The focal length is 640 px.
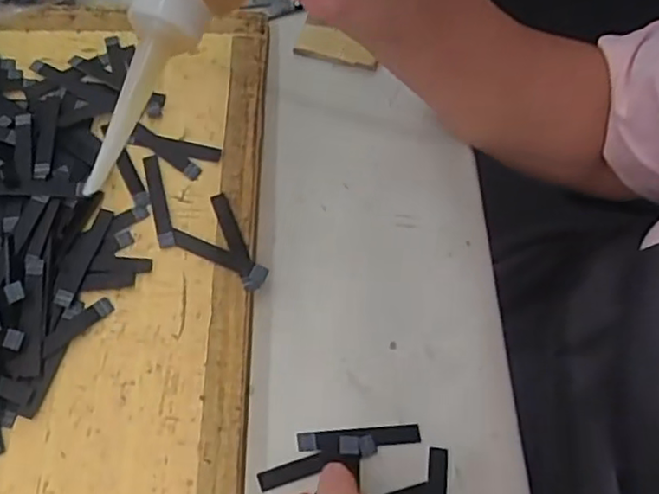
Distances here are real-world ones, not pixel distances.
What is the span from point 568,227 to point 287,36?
0.894 ft

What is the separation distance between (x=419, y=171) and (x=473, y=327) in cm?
9.9

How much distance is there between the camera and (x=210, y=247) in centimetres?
34.5

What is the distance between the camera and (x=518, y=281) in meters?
0.50

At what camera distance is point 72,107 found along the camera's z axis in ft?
1.21

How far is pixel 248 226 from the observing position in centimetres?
35.4

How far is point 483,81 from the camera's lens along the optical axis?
348mm

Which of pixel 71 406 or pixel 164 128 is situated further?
pixel 164 128

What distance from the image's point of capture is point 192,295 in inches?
13.22

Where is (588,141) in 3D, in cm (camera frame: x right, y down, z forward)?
(15.0, -6.3, 40.1)

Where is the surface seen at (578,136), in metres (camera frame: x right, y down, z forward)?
(0.143, -0.065, 0.396)

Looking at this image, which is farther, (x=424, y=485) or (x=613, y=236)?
(x=613, y=236)

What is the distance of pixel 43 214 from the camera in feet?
1.07

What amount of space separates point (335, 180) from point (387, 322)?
0.09 meters

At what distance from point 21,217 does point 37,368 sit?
0.08 m

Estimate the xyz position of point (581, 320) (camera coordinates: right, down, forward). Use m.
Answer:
(0.159, 0.047, 0.440)

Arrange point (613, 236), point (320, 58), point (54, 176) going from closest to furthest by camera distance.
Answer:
point (54, 176)
point (320, 58)
point (613, 236)

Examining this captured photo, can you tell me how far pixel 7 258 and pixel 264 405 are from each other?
152 mm

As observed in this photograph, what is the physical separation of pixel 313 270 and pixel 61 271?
0.14 m

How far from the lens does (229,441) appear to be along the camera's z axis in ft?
1.01

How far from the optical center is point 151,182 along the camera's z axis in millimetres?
360

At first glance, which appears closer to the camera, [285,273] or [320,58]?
[285,273]

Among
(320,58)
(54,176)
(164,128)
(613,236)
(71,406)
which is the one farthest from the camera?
(613,236)
